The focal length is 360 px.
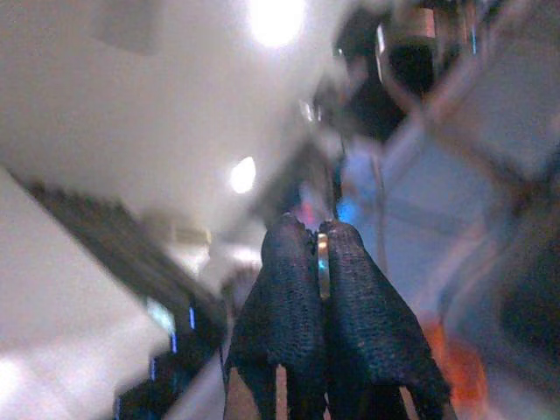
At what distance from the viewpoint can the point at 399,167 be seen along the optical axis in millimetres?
623

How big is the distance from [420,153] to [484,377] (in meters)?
0.378

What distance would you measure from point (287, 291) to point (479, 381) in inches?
15.58

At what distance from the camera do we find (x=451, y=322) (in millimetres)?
515

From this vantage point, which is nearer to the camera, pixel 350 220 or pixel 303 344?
pixel 303 344

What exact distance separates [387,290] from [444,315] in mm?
550

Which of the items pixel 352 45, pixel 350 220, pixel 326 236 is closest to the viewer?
pixel 326 236

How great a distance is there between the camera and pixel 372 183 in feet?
2.011

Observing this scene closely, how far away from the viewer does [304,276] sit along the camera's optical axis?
0.070 meters

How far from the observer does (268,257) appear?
77 mm

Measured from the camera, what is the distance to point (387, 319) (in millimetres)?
62

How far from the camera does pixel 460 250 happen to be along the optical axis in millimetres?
589

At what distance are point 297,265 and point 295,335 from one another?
0.016 metres

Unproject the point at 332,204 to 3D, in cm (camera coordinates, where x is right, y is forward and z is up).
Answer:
(8.8, 62.1, 1.4)

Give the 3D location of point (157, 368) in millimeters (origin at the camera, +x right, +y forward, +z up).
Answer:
(-250, 705, -311)

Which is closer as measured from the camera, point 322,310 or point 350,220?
point 322,310

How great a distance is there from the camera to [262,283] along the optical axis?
0.070 m

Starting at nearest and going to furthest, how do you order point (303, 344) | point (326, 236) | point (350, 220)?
point (303, 344)
point (326, 236)
point (350, 220)

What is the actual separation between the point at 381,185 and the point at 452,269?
18.2 centimetres

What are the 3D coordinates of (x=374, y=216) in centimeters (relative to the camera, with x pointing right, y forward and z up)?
(15.7, 61.2, -0.7)

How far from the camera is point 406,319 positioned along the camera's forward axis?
6.3cm

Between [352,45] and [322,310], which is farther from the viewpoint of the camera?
[352,45]
